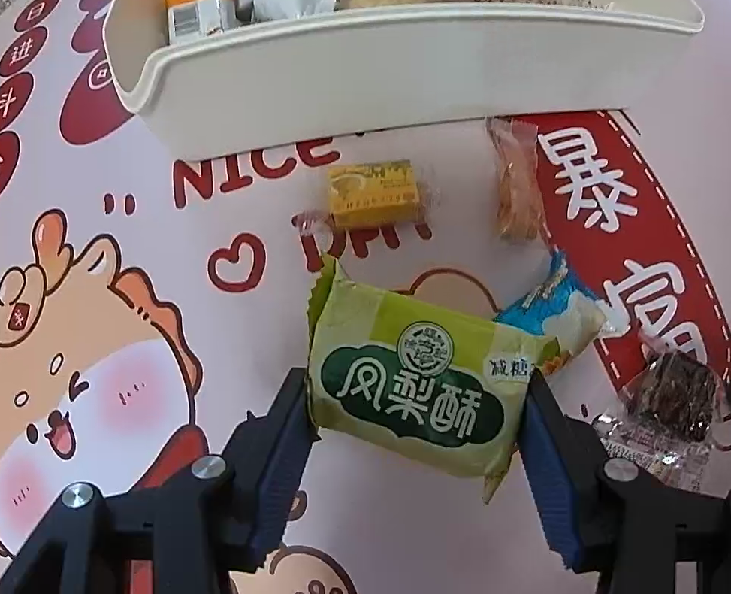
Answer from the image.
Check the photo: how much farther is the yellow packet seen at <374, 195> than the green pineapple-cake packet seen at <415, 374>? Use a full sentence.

Compared with the green pineapple-cake packet seen at <415, 374>, the yellow packet seen at <374, 195> is farther from the lens by 0.096 m.

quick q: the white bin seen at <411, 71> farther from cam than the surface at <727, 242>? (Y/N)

N

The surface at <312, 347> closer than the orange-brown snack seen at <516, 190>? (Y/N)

Y

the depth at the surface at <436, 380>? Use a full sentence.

Looking through the camera, the surface at <436, 380> is about 0.110 m away.

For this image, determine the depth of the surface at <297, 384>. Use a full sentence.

The estimated depth of the surface at <297, 384> from the camera is 0.113 m.

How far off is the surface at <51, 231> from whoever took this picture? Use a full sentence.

The surface at <51, 231> has a depth from the camera of 0.222 m.

